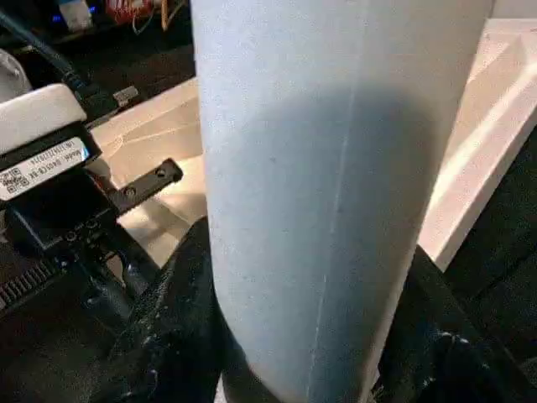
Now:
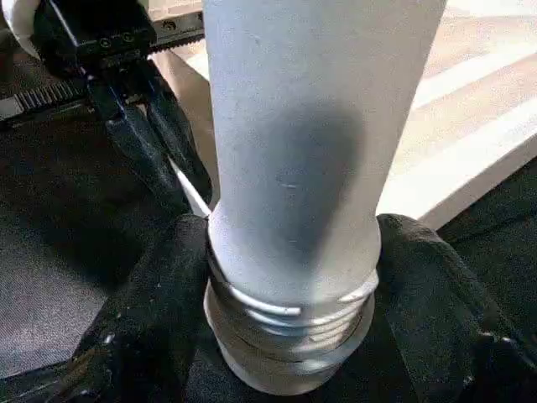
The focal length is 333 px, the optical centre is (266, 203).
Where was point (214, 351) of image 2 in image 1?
out of view
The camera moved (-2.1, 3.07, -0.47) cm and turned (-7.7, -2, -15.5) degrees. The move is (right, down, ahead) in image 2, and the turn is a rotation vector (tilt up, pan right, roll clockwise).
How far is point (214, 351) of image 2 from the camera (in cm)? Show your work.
Same point in image 1: out of view, so can't triangulate
Depth ~ 13.4 cm
